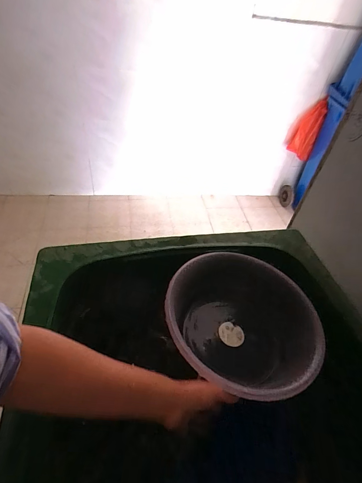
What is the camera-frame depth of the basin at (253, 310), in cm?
50.8
